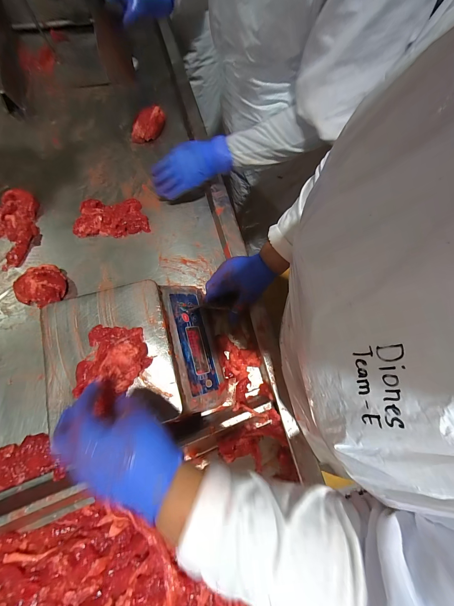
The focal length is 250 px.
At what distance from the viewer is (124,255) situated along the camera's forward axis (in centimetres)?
57.9

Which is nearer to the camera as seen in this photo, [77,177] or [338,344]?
[338,344]

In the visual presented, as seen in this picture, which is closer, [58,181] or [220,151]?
[220,151]

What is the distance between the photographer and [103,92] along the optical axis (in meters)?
0.714

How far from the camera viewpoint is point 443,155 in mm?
150

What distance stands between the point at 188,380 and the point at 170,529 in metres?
0.219

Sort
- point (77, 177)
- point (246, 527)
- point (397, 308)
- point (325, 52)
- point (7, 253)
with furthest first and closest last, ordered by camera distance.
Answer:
point (77, 177) > point (7, 253) > point (325, 52) > point (246, 527) > point (397, 308)

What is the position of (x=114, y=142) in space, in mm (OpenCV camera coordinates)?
(-305, -432, 686)

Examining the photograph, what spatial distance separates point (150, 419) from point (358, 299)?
226 mm

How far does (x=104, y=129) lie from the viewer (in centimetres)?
70.1

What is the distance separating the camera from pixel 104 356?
372 millimetres

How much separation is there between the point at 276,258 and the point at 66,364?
0.382 metres

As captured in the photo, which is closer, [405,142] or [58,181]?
[405,142]

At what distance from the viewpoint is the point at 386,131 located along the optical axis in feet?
0.584

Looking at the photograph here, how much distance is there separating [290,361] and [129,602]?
411 millimetres

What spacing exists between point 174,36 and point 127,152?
14.29 inches

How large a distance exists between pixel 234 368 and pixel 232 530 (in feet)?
0.945

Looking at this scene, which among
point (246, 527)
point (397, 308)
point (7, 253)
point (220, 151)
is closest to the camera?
point (397, 308)

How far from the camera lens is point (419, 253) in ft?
0.515

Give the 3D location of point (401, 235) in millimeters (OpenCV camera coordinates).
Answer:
(118, -45, 171)

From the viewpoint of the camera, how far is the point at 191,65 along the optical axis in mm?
831

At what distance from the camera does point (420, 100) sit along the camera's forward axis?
6.15 inches

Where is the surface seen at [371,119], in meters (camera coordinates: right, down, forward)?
(0.109, -0.138, 0.191)
